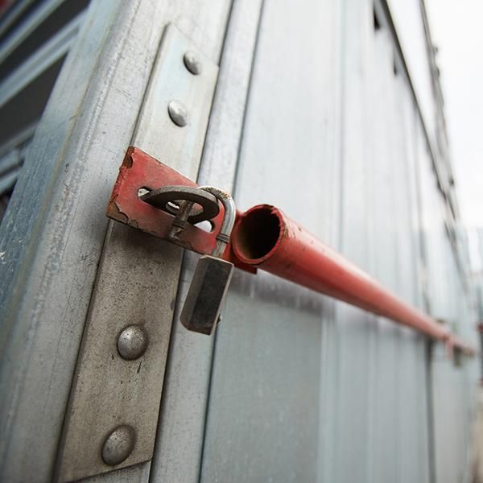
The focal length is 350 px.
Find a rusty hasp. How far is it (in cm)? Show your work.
Position in the image: (158, 207)
Edge pixels: (119, 173), (256, 270)
Apparent size = √((256 − 119)² + (270 − 173)²) = 168 px
Actual size ≈ 9.2 cm
Distance = focal length × actual size / apparent size = 350 × 9.2 / 168 = 19.2 cm
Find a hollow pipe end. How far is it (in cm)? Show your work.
Position in the image: (258, 233)
Edge pixels: (241, 261), (274, 207)
Apparent size = √((274 − 241)² + (261 − 207)²) = 63 px
Actual size ≈ 4.6 cm
Distance = focal length × actual size / apparent size = 350 × 4.6 / 63 = 25.6 cm
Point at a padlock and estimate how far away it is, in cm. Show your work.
Position in the image: (210, 276)
Edge pixels: (197, 331), (228, 194)
Apparent size = √((228 − 197)² + (331 − 194)²) = 140 px
Actual size ≈ 7.1 cm
Distance = focal length × actual size / apparent size = 350 × 7.1 / 140 = 17.8 cm
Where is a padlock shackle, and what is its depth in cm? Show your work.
Position in the image: (226, 219)
Edge pixels: (221, 189), (222, 253)
Apparent size = √((222 − 221)² + (253 − 189)²) = 64 px
Actual size ≈ 3.7 cm
Distance = focal length × actual size / apparent size = 350 × 3.7 / 64 = 20.2 cm
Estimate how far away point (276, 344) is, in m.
0.335
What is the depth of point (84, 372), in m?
0.183
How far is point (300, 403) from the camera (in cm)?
36.2
